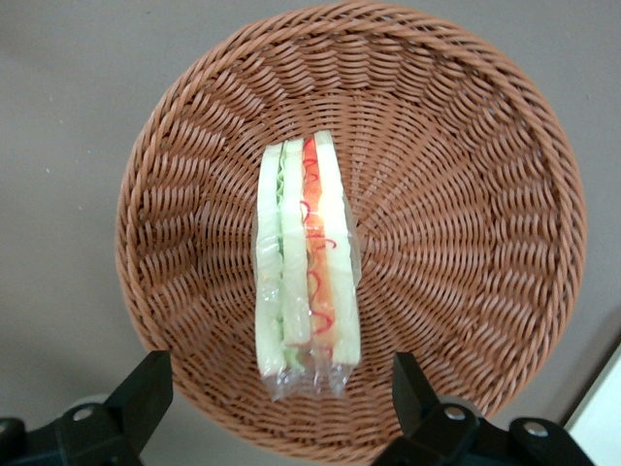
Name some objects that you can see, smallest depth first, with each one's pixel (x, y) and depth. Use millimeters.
wrapped sandwich: [307, 267]; 179 mm
brown wicker basket: [462, 183]; 266 mm

